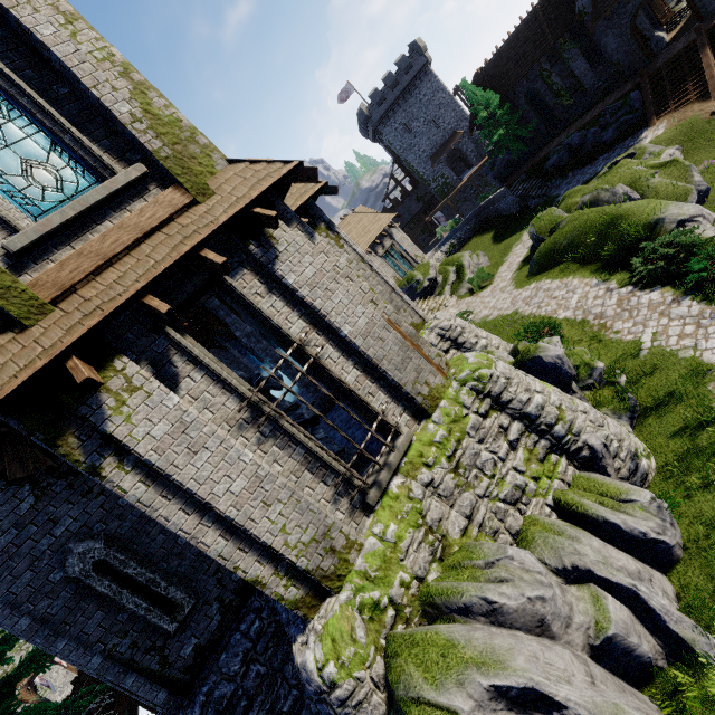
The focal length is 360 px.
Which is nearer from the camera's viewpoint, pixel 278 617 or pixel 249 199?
pixel 249 199

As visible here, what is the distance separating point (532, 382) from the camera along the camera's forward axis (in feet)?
28.1

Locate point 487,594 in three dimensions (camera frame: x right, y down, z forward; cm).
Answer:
(212, 387, 583)

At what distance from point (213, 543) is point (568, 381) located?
8.76 metres

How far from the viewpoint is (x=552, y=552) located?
22.6 feet

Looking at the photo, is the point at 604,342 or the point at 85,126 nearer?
the point at 85,126

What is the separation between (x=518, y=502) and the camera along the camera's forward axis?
7750 millimetres

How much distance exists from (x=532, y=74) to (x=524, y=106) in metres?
2.48

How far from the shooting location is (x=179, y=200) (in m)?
6.46

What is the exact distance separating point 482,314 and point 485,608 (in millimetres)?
17075

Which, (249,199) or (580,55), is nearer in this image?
(249,199)

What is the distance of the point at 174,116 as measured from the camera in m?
7.05

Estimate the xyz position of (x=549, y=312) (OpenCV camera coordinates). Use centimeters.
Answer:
(832, -196, 1552)

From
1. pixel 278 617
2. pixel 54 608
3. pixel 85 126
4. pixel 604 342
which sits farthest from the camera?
pixel 604 342

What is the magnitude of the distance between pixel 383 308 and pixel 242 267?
314 cm

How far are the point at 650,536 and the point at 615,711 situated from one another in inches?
136

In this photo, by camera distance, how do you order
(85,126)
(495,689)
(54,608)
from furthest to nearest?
(54,608), (85,126), (495,689)

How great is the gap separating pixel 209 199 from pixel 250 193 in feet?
2.52

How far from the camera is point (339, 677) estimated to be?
5383 millimetres

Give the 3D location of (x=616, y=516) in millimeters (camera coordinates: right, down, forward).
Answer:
(5177, 3187, 7156)

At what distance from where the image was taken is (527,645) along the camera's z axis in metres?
5.33

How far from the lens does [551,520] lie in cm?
743

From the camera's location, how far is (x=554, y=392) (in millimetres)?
8617
